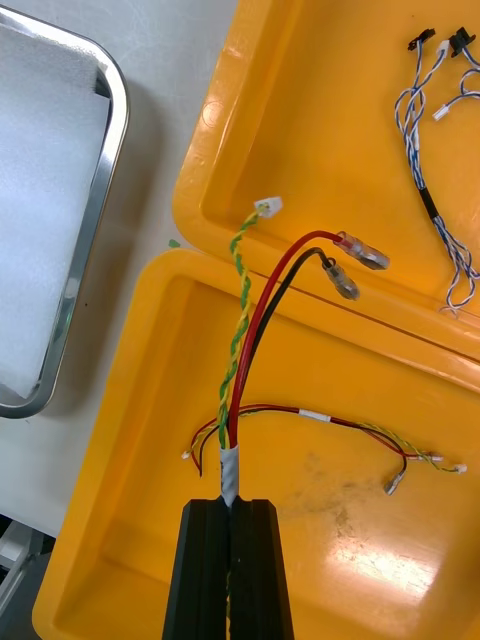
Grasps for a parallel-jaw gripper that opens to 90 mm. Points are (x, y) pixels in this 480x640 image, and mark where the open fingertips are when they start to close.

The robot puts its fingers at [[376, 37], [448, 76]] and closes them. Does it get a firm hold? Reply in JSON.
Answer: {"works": false, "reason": "slips"}

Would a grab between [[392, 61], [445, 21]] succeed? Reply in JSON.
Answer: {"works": true}

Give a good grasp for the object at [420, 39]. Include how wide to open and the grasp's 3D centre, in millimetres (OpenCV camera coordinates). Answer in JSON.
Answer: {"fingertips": [[406, 21], [429, 63]], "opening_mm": 27, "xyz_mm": [109, -162, 228]}

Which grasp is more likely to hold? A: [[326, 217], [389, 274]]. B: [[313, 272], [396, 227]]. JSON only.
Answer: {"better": "A", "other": "blocked"}

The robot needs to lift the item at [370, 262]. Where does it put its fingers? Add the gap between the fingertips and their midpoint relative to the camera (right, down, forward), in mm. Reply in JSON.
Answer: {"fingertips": [[325, 215], [382, 285]], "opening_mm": 48, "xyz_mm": [65, -37, 210]}

